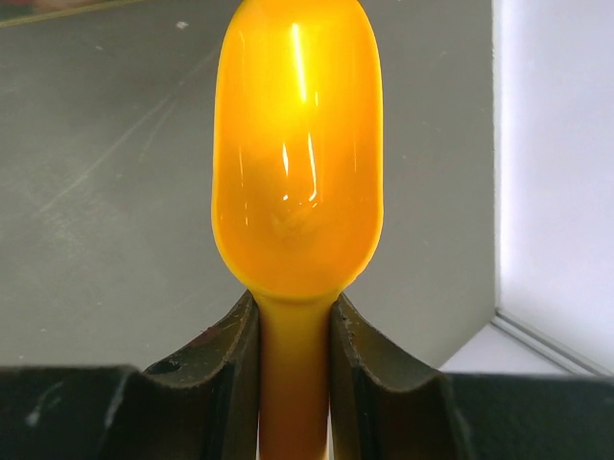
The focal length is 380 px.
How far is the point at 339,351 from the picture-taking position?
0.320 ft

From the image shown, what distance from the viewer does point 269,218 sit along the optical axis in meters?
0.115

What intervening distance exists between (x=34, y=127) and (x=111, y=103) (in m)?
0.045

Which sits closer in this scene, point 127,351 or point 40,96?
point 40,96

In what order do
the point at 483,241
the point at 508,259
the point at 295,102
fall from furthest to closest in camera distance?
1. the point at 508,259
2. the point at 483,241
3. the point at 295,102

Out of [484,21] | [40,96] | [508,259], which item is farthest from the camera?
[508,259]

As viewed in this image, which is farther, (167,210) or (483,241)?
(483,241)

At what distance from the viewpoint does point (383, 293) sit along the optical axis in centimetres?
45.0

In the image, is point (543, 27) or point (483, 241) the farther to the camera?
point (483, 241)

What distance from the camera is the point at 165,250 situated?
287mm

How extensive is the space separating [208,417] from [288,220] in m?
0.064

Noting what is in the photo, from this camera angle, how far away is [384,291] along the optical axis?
0.449 m

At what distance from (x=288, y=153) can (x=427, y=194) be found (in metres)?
0.340

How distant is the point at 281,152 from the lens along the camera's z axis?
0.112 m

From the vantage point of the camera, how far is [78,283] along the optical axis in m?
0.262

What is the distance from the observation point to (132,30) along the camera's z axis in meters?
0.222

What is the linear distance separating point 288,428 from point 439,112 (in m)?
0.352

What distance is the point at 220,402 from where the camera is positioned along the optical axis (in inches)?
2.63

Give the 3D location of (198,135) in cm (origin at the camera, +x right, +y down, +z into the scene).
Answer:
(-7.7, -6.9, 26.6)

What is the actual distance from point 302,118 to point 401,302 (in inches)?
15.99

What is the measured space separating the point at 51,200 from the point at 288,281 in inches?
7.82

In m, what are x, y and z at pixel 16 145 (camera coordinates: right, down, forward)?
(-0.167, -0.051, 0.214)

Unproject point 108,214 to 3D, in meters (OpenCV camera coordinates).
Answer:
(-0.135, -0.013, 0.255)
